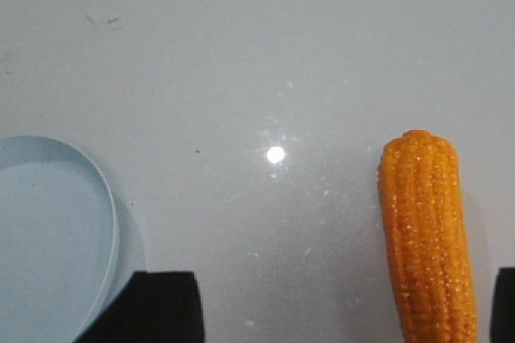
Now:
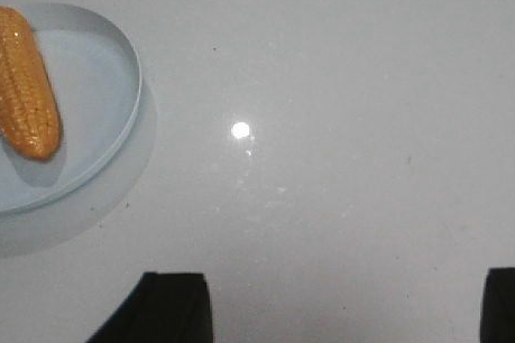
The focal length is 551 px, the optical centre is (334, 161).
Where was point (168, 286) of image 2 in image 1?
on the gripper
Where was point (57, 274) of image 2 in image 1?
out of view
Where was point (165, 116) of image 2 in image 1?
[153, 247]
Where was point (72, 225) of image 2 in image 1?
out of view
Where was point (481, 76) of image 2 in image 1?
out of view
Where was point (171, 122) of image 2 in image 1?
[160, 255]
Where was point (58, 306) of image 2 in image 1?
out of view
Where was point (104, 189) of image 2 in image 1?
out of view
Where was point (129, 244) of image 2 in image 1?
out of view
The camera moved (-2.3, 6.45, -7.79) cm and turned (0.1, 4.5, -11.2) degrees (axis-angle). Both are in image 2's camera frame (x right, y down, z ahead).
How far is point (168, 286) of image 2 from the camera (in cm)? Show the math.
Same point in image 1: it moves with the camera, so can't triangulate
Depth by eye ≈ 10.5 cm
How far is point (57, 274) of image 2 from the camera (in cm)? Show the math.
Same point in image 1: out of view, so can't triangulate
Depth by eye ≈ 36.4 cm
